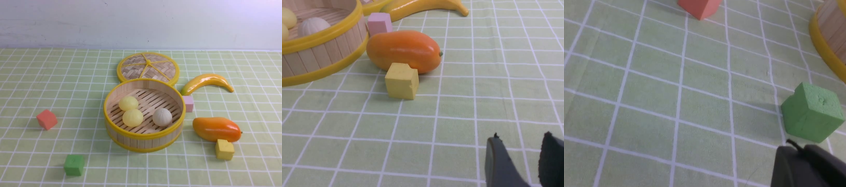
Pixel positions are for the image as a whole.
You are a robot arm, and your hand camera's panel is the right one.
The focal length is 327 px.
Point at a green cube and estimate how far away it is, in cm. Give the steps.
Position in the image: (814, 118)
Edges: (803, 139), (821, 87)
Span in the image = √((821 − 803)² + (139 − 87)²) = 55 px
True span ≈ 4.8 cm
Distance = focal length × true span / span in the image = 327 × 4.8 / 55 = 28.5 cm
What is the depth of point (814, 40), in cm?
41.3
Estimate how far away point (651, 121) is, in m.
0.25
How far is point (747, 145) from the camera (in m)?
0.26
